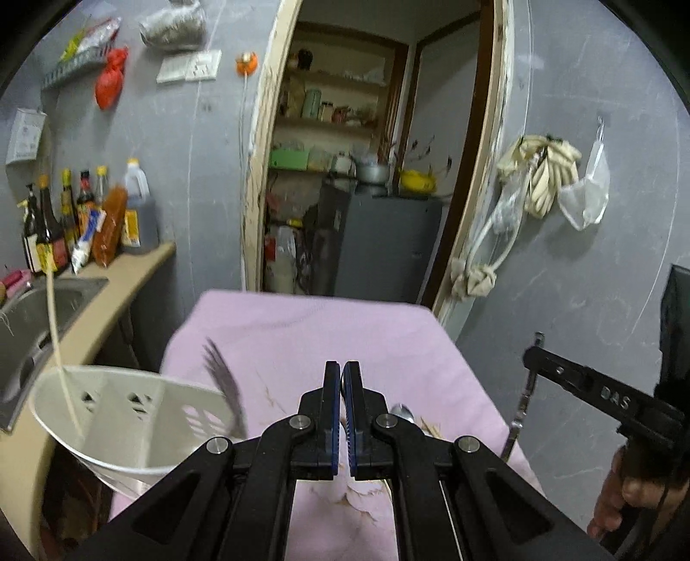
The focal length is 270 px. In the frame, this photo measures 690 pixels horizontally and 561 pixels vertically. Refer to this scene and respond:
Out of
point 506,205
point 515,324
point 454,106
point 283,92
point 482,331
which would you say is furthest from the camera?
point 283,92

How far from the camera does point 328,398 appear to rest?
0.09m

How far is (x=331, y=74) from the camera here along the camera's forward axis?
138.5cm

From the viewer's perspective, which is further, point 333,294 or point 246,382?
point 333,294

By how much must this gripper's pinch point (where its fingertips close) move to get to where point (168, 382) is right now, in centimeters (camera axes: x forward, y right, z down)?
(1.9, -12.0, 2.2)

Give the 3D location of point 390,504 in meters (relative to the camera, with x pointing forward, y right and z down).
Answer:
(0.199, 0.047, 0.198)

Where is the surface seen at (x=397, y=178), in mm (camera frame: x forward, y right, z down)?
(1274, 296, -641)

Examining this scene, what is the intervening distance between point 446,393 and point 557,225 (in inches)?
25.28

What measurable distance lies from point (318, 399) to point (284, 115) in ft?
6.45

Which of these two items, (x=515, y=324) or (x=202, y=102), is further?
(x=515, y=324)

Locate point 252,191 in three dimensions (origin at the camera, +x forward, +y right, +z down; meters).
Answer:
(0.628, -0.233, -0.285)

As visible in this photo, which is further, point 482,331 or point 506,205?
point 482,331

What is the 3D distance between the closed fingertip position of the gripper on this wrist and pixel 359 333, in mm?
307

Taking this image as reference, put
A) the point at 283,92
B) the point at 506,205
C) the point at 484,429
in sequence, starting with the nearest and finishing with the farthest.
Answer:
1. the point at 484,429
2. the point at 506,205
3. the point at 283,92

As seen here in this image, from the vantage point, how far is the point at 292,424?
0.07m

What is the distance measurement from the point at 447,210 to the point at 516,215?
553 millimetres

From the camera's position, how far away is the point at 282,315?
17.16 inches

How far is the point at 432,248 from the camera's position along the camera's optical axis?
128.9cm

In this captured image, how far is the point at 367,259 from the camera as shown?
1.21m

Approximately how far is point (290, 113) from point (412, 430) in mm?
1997

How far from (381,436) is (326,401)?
0.087ft

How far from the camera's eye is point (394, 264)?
1271mm

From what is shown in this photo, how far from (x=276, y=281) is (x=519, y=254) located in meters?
1.42

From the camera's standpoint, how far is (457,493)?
0.05 meters

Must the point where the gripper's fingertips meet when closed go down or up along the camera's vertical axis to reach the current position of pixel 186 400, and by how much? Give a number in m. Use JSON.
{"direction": "down", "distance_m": 0.036}

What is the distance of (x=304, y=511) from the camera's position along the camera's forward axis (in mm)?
185

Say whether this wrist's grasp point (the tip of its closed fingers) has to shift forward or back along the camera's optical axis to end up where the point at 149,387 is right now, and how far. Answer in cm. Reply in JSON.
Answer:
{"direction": "forward", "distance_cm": 2.1}
